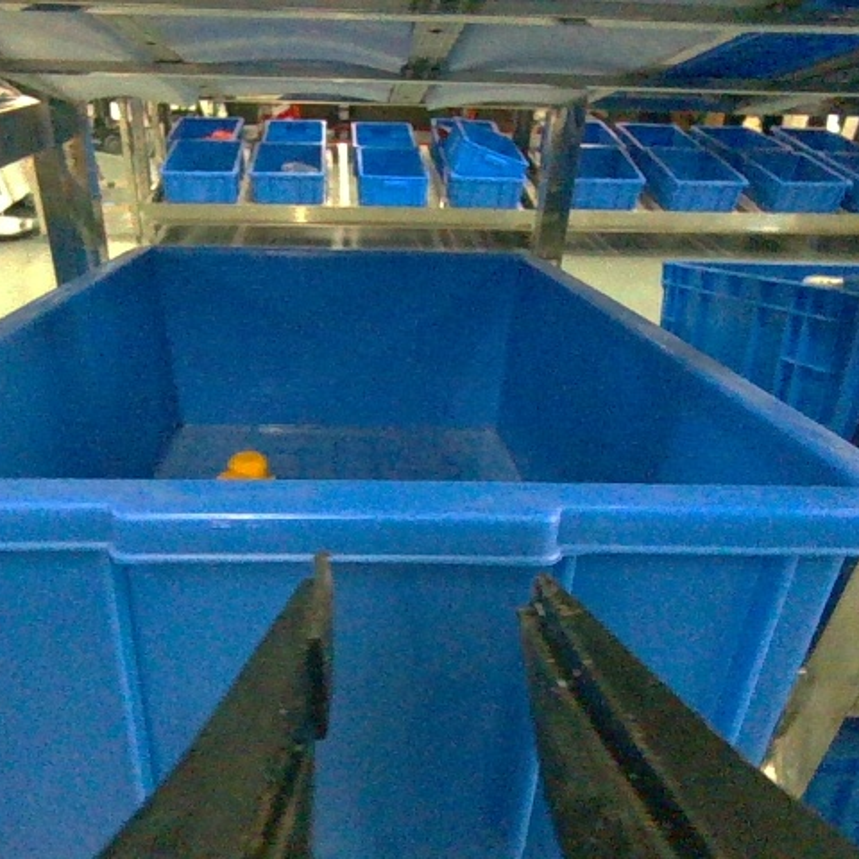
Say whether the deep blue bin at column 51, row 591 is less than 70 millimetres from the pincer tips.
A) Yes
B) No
B
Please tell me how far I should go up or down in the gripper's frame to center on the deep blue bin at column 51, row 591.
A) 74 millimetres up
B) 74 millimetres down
B
